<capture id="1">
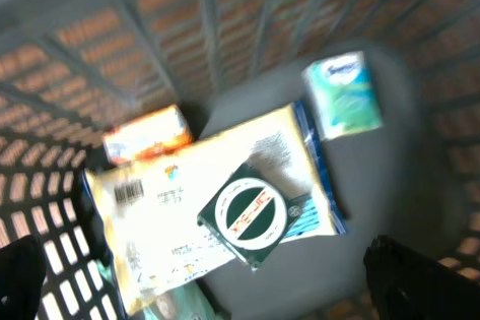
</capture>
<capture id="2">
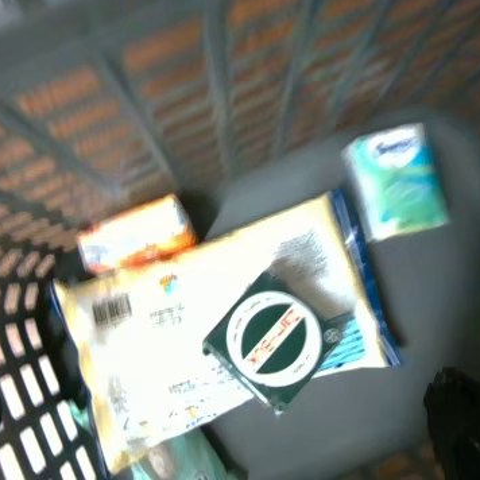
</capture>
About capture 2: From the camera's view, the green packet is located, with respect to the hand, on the right.
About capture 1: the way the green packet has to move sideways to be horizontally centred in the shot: left.
